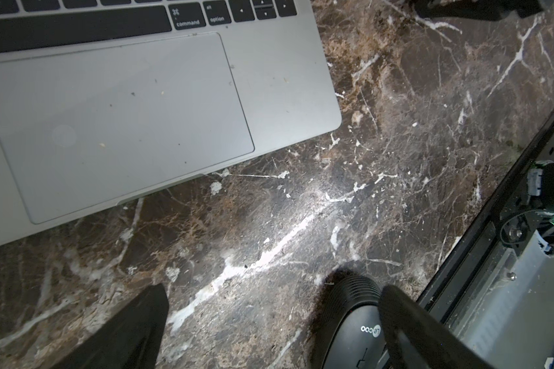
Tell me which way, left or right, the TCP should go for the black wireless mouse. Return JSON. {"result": "right"}
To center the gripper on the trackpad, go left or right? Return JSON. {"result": "left"}
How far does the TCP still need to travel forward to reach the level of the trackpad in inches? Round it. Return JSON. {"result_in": 3}
